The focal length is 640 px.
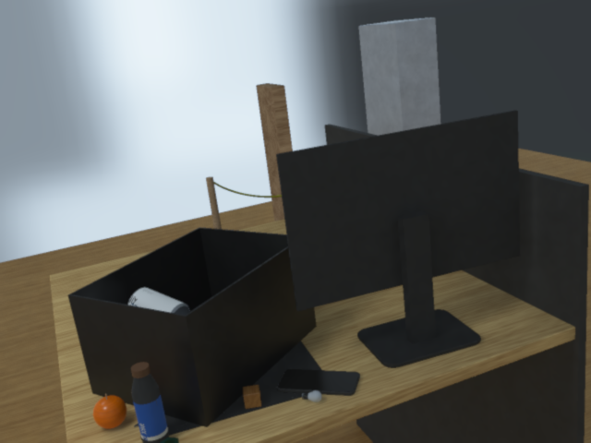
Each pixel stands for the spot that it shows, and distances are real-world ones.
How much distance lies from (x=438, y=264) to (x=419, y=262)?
0.066 m

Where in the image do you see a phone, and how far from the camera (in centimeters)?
[319,382], 121.2 centimeters

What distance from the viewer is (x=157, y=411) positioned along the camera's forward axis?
108.2 centimetres

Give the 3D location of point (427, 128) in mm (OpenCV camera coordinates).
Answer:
(252, -178, 1217)

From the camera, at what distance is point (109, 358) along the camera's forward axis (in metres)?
1.220

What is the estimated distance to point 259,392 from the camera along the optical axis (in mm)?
1192

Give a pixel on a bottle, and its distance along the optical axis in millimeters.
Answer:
(148, 405), 1070 millimeters

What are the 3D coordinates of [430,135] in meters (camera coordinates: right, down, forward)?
(0.261, -0.166, 1.223)

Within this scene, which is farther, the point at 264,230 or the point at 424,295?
the point at 264,230

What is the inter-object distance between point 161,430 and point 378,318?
567 millimetres

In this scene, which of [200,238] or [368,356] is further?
[200,238]

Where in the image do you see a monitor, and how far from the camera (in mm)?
(403, 223), 1227 mm

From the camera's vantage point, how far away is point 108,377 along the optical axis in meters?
1.241

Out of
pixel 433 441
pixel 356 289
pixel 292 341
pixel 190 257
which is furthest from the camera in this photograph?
pixel 433 441

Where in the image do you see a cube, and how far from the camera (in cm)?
(252, 397), 116.5 cm

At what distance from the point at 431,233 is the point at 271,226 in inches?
38.79

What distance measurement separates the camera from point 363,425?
2.556 metres

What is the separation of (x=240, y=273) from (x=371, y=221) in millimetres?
417

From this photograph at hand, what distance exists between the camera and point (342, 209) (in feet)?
3.958

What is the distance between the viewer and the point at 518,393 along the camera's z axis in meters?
1.542

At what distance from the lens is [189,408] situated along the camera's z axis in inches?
44.89
